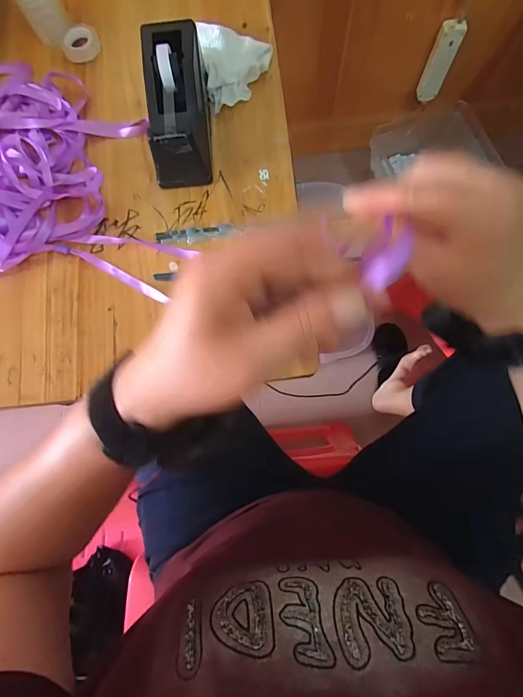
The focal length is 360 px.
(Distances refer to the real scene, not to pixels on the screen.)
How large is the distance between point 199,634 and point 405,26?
123.4 cm

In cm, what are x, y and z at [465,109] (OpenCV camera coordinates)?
(61.8, -72.4, 108.1)

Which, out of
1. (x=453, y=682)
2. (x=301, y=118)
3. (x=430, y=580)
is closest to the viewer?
(x=453, y=682)

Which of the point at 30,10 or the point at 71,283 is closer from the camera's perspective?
the point at 71,283

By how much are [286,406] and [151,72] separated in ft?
2.90

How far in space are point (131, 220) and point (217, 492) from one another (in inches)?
13.81

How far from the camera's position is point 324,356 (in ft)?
3.55

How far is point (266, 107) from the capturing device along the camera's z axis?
1.377 feet

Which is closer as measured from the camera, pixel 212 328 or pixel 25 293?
pixel 212 328

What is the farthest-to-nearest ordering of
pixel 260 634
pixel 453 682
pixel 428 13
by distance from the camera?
pixel 428 13
pixel 260 634
pixel 453 682

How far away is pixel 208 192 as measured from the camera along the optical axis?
1.295 feet

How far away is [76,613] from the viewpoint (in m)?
0.61

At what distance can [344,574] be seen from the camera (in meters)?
0.25

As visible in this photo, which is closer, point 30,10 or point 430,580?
point 430,580

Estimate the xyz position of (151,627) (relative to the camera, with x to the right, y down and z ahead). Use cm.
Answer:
(-7.3, 18.4, 23.6)

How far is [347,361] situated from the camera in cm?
107.5

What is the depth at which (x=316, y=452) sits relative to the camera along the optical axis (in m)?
0.69

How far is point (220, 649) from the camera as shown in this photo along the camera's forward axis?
208mm

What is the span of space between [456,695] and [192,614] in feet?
0.50

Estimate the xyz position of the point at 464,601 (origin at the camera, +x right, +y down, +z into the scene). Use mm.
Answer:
(130, 162, 229)

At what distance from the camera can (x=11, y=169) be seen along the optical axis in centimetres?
38.4

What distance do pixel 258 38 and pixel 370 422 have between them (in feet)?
2.93

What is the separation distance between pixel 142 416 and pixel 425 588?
21.3 centimetres
